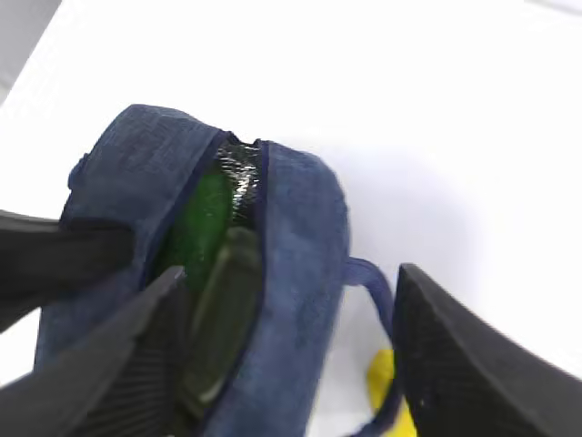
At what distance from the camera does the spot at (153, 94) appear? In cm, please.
54.6 cm
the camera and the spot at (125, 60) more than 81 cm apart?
no
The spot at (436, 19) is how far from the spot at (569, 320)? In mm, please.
231 mm
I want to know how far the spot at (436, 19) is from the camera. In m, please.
0.344 m
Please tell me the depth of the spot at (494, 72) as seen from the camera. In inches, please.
12.4 in
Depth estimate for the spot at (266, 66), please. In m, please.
0.442 m
